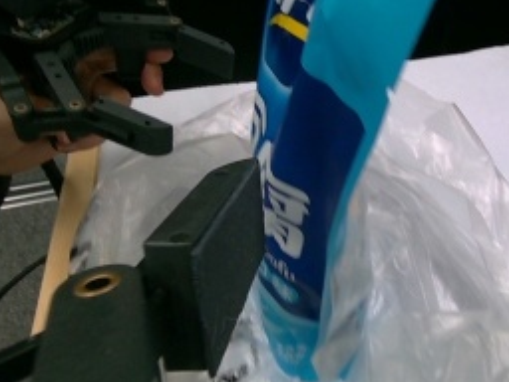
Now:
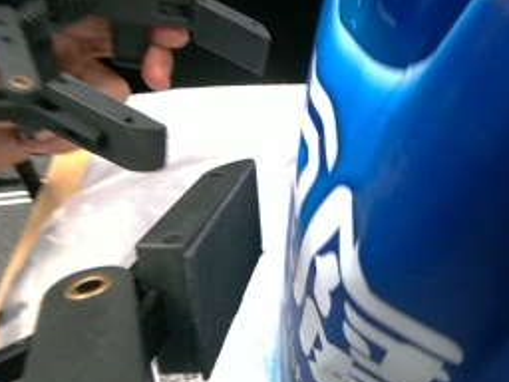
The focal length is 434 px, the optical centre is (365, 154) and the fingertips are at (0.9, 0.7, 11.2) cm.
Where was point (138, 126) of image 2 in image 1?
[153, 126]
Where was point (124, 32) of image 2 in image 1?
[125, 55]
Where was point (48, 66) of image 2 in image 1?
[82, 89]
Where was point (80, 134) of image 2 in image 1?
[117, 135]
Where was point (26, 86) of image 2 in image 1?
[78, 106]
